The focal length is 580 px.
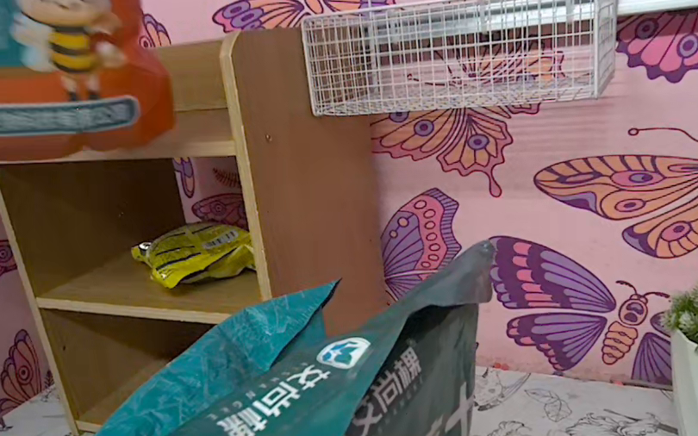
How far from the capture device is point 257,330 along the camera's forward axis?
0.287m

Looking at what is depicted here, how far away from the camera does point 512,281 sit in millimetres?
728

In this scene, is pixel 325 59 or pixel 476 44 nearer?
pixel 325 59

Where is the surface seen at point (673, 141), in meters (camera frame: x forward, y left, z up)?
(0.612, -0.347, 0.074)

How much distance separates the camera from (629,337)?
2.224ft

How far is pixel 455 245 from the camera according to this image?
0.754 metres

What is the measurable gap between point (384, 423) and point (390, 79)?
0.602 meters

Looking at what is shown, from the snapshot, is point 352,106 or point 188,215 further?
point 188,215

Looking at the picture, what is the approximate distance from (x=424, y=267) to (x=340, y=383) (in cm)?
63.9

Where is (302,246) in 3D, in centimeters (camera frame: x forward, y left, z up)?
(57.1, 4.5, -2.8)

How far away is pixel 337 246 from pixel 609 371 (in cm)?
37.4

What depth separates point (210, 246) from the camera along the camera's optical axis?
0.628 meters

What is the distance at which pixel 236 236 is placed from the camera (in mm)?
638

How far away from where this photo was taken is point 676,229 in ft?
2.064

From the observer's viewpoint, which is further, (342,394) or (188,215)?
(188,215)

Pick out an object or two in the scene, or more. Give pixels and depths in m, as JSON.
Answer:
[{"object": "shelf", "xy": [292, 175], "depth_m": 0.552}, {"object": "yellow packet", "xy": [198, 250], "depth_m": 0.616}]

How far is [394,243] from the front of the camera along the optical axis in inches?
31.12

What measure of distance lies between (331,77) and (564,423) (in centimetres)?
42.1
